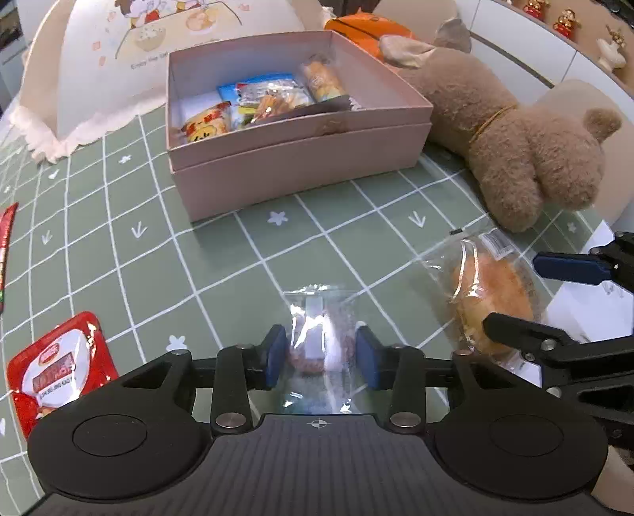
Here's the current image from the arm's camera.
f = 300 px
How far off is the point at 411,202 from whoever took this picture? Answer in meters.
roughly 0.231 m
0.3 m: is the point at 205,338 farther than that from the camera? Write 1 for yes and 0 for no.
0
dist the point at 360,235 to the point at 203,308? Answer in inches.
roughly 4.7 in
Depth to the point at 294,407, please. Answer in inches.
roughly 5.5 in
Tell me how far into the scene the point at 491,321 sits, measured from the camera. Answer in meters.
roughly 0.138 m
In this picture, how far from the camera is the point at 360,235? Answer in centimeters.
roughly 21.0 cm
